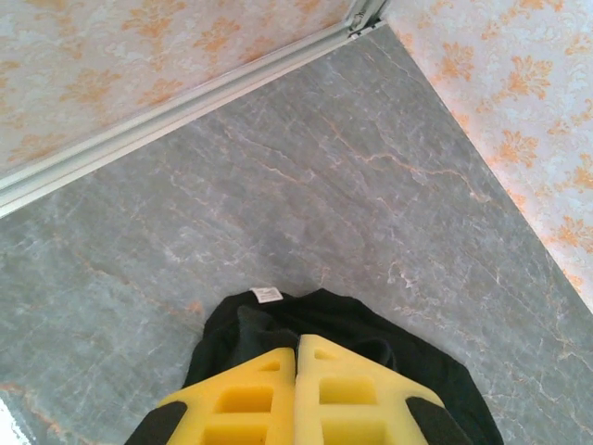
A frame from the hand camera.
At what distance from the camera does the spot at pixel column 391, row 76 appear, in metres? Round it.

The estimated depth of the spot at pixel column 391, row 76 from the camera is 0.50 m.

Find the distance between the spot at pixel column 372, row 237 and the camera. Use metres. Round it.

The distance between the camera and the spot at pixel column 372, row 237 comes out to 0.43 m.

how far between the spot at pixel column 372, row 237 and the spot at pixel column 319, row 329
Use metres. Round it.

The estimated distance from the spot at pixel column 319, row 329 to the spot at pixel column 372, row 237 is 0.13 m.

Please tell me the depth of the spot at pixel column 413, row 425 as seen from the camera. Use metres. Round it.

The camera depth at the spot at pixel column 413, row 425 is 0.06 m.

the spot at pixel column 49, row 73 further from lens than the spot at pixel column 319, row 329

no

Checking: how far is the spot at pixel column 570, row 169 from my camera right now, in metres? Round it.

The spot at pixel column 570, row 169 sits 0.45 m from the camera.

